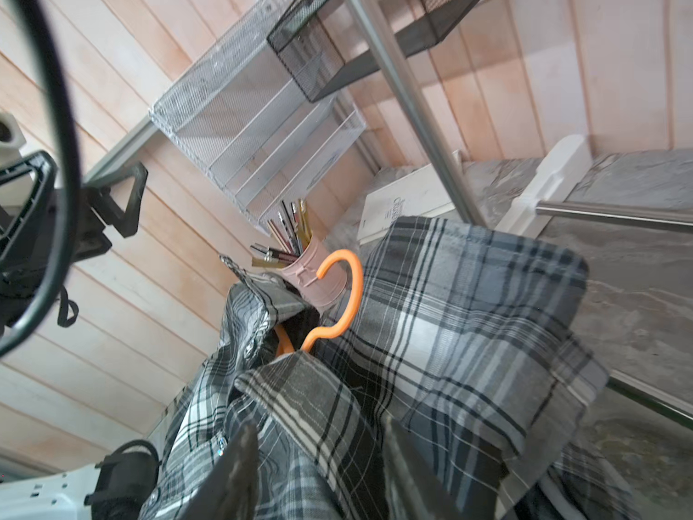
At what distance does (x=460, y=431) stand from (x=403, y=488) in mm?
96

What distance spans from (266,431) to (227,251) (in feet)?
2.033

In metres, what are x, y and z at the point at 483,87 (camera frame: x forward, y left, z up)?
(0.541, -0.227, 0.271)

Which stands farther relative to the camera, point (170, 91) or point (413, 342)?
point (170, 91)

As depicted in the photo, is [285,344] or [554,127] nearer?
[285,344]

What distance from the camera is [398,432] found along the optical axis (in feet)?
0.301

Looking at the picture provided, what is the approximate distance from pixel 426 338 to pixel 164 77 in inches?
28.05

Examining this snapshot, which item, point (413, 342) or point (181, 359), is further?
point (181, 359)

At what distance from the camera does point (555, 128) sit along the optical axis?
0.502 meters

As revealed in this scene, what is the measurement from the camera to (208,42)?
642mm

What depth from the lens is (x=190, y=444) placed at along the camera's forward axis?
0.828ft

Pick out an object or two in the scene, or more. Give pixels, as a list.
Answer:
- hook [359,285]

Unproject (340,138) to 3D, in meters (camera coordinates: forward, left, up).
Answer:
(0.717, 0.018, 0.264)

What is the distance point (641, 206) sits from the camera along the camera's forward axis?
368 millimetres

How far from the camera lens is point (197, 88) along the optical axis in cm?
56.5

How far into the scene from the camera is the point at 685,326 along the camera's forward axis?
0.283 meters

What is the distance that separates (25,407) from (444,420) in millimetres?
854

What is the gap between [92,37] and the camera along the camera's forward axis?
0.540 meters
